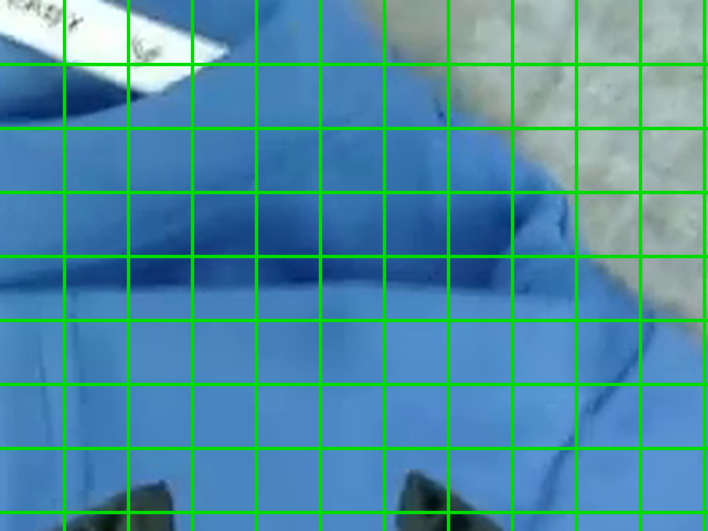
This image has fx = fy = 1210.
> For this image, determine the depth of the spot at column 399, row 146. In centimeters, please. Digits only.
19.2
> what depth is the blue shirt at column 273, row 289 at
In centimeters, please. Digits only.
18.3
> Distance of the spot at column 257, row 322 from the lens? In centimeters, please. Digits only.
18.2
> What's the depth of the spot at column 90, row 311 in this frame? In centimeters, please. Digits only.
18.1
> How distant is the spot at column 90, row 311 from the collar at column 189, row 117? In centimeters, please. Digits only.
3.3
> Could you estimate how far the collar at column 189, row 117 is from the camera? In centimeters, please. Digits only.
18.5
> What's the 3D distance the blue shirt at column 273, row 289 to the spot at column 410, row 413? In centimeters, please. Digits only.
2.8
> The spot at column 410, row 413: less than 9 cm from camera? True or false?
false
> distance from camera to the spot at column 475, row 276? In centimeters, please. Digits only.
19.5
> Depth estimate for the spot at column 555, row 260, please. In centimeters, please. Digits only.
19.4
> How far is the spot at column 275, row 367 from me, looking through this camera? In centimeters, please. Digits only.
18.3
